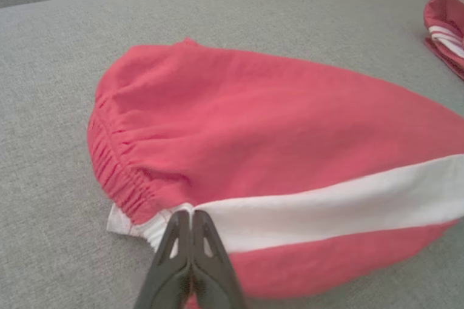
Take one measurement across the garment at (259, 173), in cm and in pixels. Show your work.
Physical span: about 18.8 cm
Edges: (87, 135), (458, 218)
Span in the image = sqrt((458 - 87)^2 + (218 - 135)^2) = 380 px
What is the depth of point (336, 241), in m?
0.123
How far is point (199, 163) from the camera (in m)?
0.120
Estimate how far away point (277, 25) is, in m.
0.279
